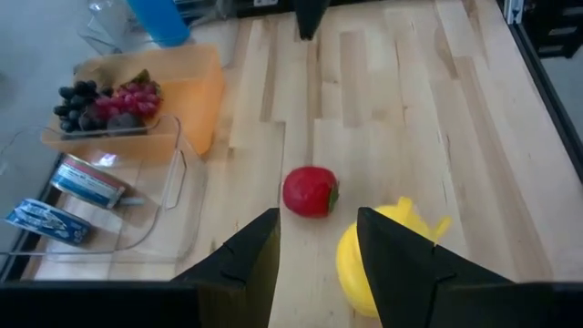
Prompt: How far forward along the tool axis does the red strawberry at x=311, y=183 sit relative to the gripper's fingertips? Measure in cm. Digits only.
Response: 21.6

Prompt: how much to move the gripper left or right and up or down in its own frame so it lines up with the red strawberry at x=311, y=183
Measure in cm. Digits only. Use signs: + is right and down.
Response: (0.9, 7.9)

